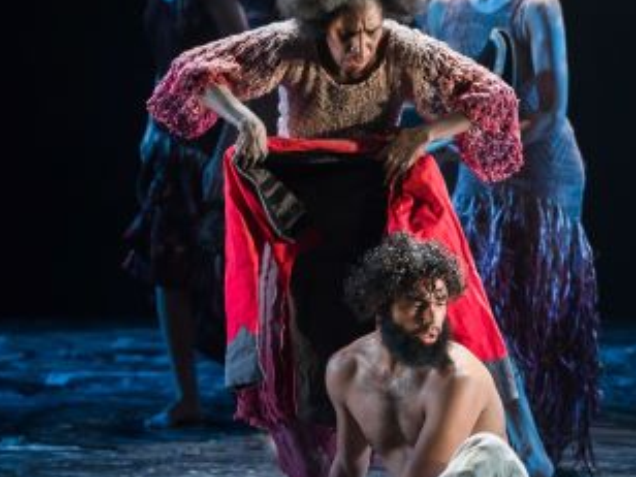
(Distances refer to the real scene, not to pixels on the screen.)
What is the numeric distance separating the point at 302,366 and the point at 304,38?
2.49 ft

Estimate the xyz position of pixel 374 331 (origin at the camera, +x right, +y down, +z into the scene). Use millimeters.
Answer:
(127, 207, 10943)

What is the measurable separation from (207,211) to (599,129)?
5.44 meters

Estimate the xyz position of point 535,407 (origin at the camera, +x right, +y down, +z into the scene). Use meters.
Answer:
(0.61, 0.47, 13.64)

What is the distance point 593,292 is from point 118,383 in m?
3.89

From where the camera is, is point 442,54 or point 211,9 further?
point 211,9

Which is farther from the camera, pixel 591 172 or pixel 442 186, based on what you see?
pixel 591 172

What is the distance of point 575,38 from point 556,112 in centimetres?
691

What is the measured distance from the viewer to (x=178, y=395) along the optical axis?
16.3 meters

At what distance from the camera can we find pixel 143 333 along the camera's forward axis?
20163mm

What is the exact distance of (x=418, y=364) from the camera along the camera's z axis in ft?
33.5

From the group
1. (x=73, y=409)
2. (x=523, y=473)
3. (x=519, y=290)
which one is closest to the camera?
(x=523, y=473)

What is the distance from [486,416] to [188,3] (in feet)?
15.8

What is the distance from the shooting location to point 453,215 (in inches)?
451

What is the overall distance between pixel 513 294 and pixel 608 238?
713cm

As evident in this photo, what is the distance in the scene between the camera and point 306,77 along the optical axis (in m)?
11.3

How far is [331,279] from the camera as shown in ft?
37.1

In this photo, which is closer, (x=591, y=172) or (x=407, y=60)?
(x=407, y=60)

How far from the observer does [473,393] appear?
10.1m

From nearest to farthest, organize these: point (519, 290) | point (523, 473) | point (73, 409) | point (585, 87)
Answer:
point (523, 473), point (519, 290), point (73, 409), point (585, 87)

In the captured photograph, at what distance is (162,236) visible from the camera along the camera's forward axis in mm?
15218

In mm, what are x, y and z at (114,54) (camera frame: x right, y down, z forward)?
(-850, -768, 20518)

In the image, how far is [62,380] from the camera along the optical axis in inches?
684
